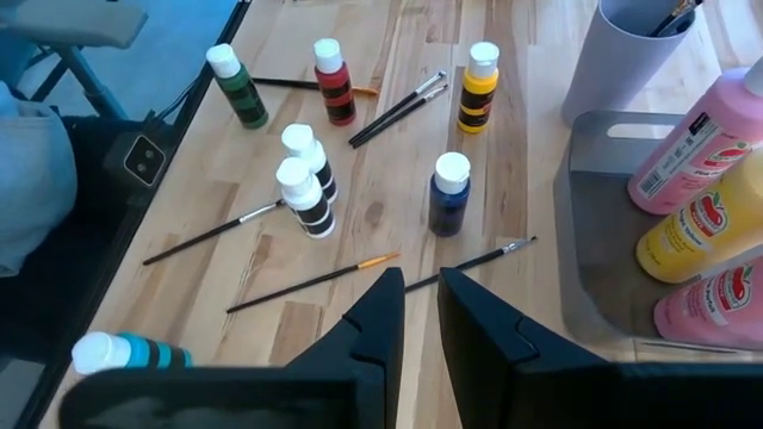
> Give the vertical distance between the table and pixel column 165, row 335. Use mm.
0
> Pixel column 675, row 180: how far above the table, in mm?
60
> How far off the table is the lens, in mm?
348
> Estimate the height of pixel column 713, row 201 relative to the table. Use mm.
111
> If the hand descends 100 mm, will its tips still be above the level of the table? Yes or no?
yes
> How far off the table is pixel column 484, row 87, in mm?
68
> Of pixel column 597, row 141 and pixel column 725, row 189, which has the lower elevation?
pixel column 597, row 141
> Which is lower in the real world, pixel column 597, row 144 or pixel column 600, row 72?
pixel column 597, row 144
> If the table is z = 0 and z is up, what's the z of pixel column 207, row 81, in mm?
0
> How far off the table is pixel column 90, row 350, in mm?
97
